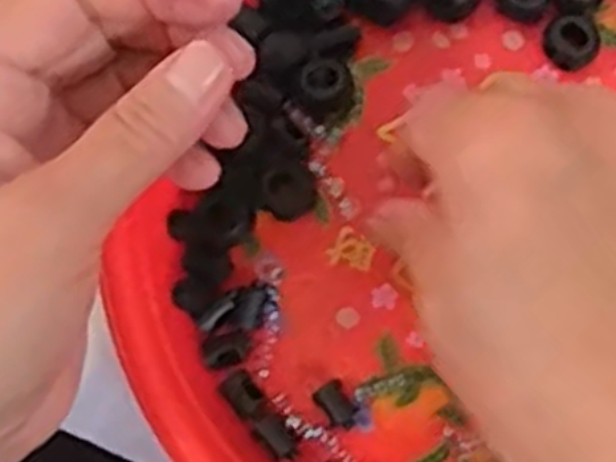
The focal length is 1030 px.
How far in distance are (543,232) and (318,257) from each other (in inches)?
5.12

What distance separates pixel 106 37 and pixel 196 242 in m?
0.069

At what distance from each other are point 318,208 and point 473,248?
120 mm

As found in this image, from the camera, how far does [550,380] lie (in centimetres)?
19.0

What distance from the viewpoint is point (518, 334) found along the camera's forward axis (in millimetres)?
195

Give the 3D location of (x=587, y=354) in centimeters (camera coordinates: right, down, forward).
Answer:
(5.1, 2.3, 18.6)

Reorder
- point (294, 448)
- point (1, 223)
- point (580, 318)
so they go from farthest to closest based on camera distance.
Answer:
point (294, 448), point (1, 223), point (580, 318)

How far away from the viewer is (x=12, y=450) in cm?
26.2

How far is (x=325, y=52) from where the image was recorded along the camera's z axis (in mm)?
323

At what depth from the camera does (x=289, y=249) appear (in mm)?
318

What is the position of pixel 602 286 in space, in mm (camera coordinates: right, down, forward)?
(55, 11, 189)

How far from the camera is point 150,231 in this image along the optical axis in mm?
313

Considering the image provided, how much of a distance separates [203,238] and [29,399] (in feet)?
0.271

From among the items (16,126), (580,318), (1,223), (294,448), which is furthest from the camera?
(294,448)

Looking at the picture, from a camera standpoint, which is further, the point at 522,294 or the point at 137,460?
the point at 137,460

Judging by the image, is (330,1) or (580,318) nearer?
(580,318)

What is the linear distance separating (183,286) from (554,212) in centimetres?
13.9

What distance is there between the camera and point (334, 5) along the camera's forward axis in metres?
0.323

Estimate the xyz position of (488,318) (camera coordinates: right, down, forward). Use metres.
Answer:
(0.035, 0.017, 0.201)

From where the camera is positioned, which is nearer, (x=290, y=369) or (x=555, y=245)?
(x=555, y=245)

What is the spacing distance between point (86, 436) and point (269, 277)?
0.069 m

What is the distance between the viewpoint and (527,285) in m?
0.195

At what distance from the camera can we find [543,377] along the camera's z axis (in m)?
0.191
